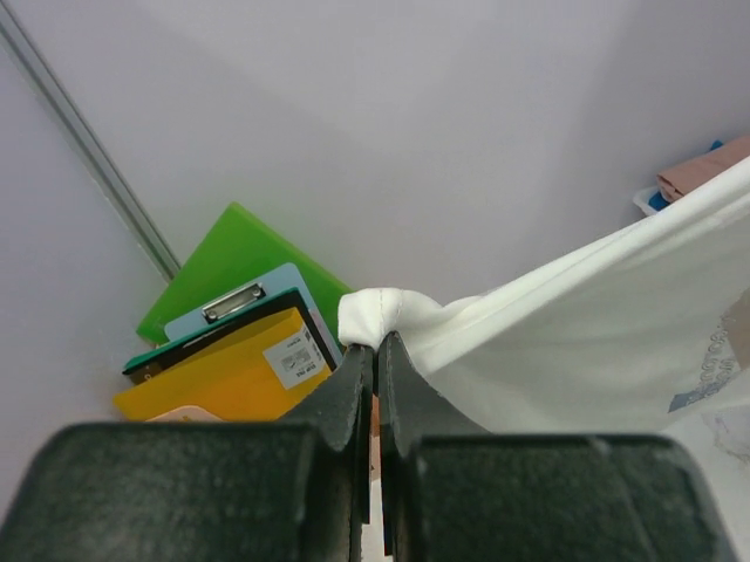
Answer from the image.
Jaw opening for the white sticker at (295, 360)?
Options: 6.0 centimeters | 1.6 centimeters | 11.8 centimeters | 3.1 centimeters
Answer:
6.0 centimeters
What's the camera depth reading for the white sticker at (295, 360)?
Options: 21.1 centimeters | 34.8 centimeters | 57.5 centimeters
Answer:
57.5 centimeters
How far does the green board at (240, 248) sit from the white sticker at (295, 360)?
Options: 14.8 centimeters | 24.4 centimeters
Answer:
24.4 centimeters
